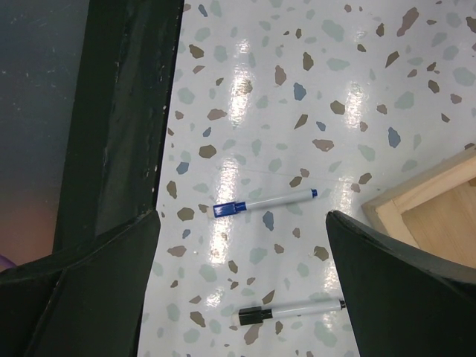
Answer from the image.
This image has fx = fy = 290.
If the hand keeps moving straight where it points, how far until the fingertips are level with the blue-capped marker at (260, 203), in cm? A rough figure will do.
Around 9 cm
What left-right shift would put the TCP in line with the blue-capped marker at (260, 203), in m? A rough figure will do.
0.02 m right
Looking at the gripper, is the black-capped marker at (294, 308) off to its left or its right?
Right
